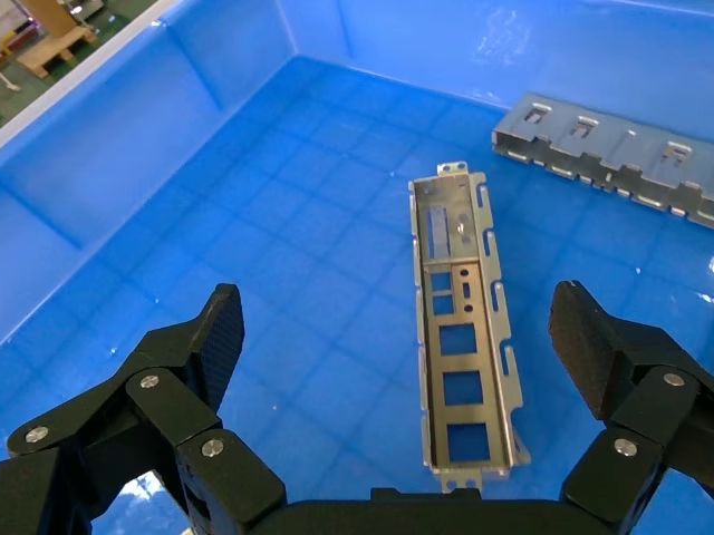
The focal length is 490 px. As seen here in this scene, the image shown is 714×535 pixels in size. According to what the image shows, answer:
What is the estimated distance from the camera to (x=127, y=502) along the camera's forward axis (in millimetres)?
204

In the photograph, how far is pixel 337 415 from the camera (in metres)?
0.204

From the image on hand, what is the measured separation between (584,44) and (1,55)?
447.4cm

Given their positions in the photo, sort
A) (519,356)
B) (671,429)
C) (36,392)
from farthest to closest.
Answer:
1. (36,392)
2. (519,356)
3. (671,429)

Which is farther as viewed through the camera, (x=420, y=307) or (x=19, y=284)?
(x=19, y=284)

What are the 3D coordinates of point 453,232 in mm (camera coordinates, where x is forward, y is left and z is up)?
(227, -45, 16)

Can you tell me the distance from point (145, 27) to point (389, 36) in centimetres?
14.0

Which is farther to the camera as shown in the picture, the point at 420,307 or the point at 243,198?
the point at 243,198

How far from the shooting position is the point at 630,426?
0.289ft

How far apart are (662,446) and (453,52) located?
0.245m

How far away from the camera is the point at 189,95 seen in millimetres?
304

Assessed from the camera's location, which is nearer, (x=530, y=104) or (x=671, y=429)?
(x=671, y=429)

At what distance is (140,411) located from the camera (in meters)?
0.099

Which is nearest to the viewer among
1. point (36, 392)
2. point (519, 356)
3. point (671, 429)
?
point (671, 429)

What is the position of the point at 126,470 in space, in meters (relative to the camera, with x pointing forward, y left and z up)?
(0.104, 0.050, -0.044)

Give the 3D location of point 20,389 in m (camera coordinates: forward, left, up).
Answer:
(0.251, 0.173, -0.063)

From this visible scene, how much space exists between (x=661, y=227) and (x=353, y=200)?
15.0cm

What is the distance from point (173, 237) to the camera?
0.284 m

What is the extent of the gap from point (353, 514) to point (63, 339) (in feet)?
0.813

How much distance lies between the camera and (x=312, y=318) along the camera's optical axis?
0.233 meters

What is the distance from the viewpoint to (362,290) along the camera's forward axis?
0.235 metres

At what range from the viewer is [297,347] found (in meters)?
0.226

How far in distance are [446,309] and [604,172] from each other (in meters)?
0.102
